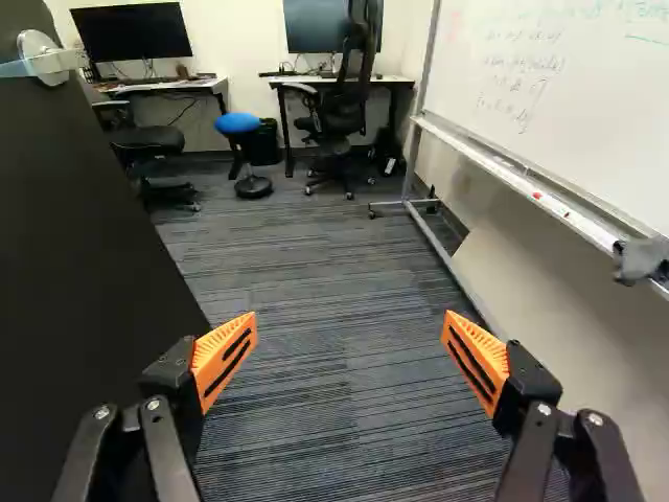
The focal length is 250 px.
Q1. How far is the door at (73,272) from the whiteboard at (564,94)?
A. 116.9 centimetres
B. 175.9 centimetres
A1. A

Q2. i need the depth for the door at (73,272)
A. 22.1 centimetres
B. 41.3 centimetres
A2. B

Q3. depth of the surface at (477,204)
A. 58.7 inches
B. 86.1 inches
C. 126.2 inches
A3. A

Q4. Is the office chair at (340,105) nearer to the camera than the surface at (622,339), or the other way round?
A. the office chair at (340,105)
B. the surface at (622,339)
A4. B

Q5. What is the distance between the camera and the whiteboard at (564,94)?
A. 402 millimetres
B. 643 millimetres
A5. B

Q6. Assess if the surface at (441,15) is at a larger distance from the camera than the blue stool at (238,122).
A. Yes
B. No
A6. B

